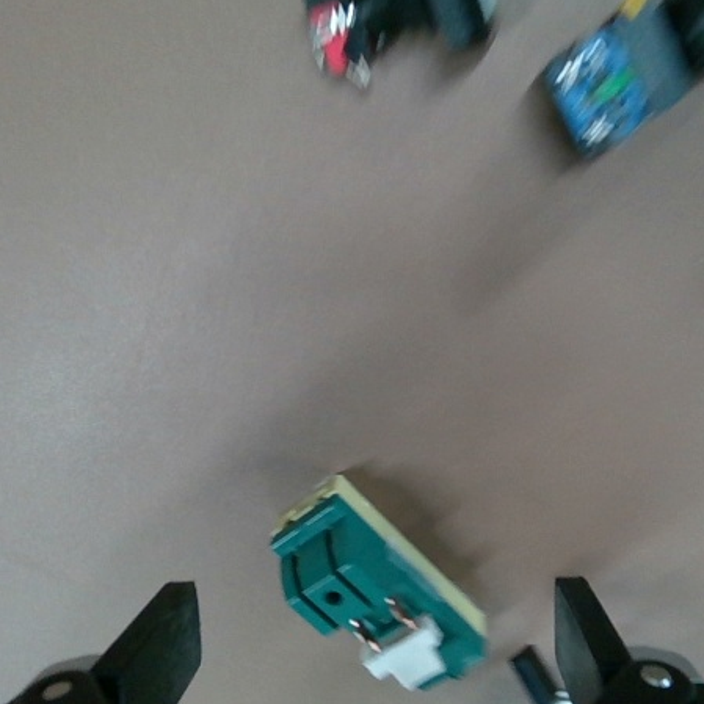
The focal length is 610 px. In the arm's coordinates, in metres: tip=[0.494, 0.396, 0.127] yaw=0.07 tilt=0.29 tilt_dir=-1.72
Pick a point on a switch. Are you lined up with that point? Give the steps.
Switch: pixel (375, 584)
Spot straight below the gripper: (409, 391)
Error right in the image ≈ -0.013 m
Error up in the image ≈ -0.075 m
Image right, in the arm's axes = (cos(yaw), sin(yaw)) = (cos(0.07), sin(0.07)) = (0.998, 0.070)
Image up, in the arm's axes = (-sin(yaw), cos(yaw)) = (-0.070, 0.998)
Move = error right × image right + error up × image up = -0.013 × (0.998, 0.070) + (-0.075) × (-0.070, 0.998) = (-0.008, -0.076) m
New position = tip + move = (0.494, 0.396) + (-0.008, -0.076) = (0.486, 0.320) m
Distance to move = √((-0.008)² + (-0.076)²) = 0.076 m
Lined up (within 0.02 m)? 0.076 ≥ 0.02, so no
